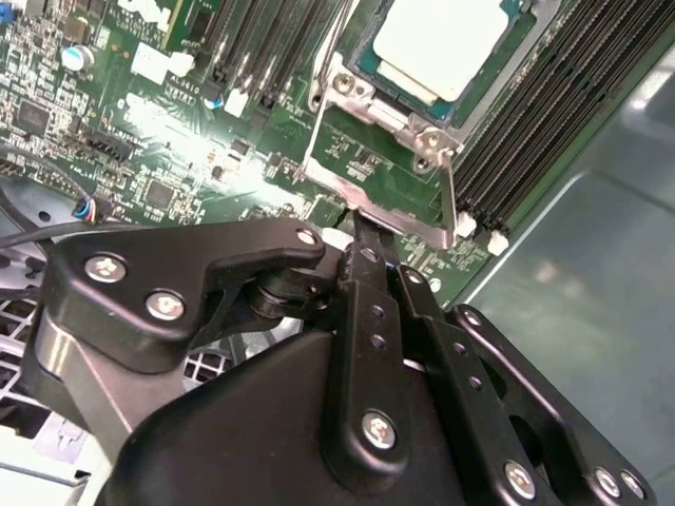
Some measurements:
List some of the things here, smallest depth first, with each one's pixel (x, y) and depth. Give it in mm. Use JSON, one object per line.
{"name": "silver cylindrical capacitor", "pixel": [75, 58], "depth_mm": 159}
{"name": "black memory slot", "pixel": [212, 37], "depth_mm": 161}
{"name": "black memory slot", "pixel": [234, 51], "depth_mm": 165}
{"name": "black memory slot", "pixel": [254, 72], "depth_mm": 168}
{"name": "black memory slot", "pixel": [273, 89], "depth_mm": 174}
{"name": "black memory slot", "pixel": [640, 42], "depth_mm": 174}
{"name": "green motherboard", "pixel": [167, 112], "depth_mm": 178}
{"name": "black memory slot", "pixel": [571, 102], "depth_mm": 184}
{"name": "black memory slot", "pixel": [522, 138], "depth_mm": 190}
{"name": "black memory slot", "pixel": [475, 164], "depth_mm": 193}

